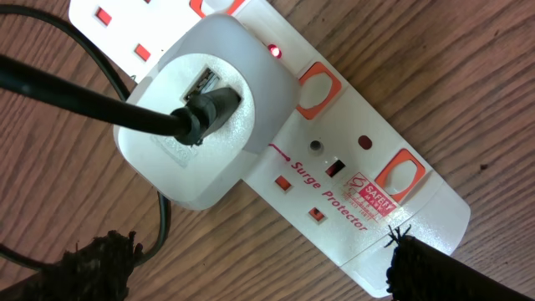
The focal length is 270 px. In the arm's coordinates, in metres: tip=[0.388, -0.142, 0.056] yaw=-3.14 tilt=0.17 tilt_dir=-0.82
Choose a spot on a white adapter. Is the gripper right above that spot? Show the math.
White adapter: at (218, 58)
Spot straight below the gripper: (274, 198)
Error right in the picture ≈ -0.015 m
Error up in the picture ≈ 0.063 m
Picture right, in the arm's axes = (cos(yaw), sin(yaw)) = (cos(-3.14), sin(-3.14)) = (-1.000, -0.002)
Picture up, in the arm's axes = (-sin(yaw), cos(yaw)) = (0.002, -1.000)
Move = error right · picture right + error up · picture up = -0.015 · (-1.000, -0.002) + 0.063 · (0.002, -1.000) = (0.015, -0.063) m
New position = tip + move = (0.388, -0.142) + (0.015, -0.063) = (0.403, -0.205) m
Length of the move = √(0.015² + (-0.063)²) = 0.065 m
Lined up (within 0.02 m)? 0.065 ≥ 0.02, so no
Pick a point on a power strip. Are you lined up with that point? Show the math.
Power strip: at (343, 176)
Spot straight below the gripper: (274, 198)
Error right in the picture ≈ 0.031 m
Error up in the picture ≈ 0.014 m
Picture right, in the arm's axes = (cos(yaw), sin(yaw)) = (cos(-3.14), sin(-3.14)) = (-1.000, -0.002)
Picture up, in the arm's axes = (-sin(yaw), cos(yaw)) = (0.002, -1.000)
Move = error right · picture right + error up · picture up = 0.031 · (-1.000, -0.002) + 0.014 · (0.002, -1.000) = (-0.031, -0.014) m
New position = tip + move = (0.388, -0.142) + (-0.031, -0.014) = (0.357, -0.156) m
Length of the move = √((-0.031)² + (-0.014)²) = 0.034 m
Lined up (within 0.02 m)? 0.034 ≥ 0.02, so no
